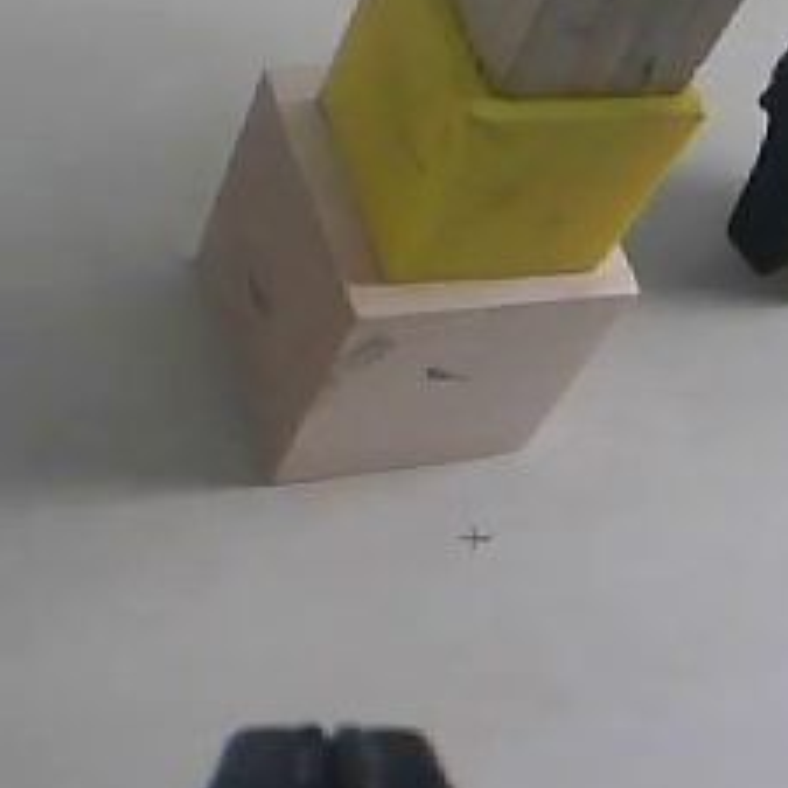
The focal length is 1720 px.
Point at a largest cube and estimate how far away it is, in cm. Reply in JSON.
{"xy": [376, 372], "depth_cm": 42.6}
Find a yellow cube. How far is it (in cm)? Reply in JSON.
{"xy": [478, 180], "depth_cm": 38.4}
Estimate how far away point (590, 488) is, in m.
0.493
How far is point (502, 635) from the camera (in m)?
0.458
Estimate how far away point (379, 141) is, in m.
0.405
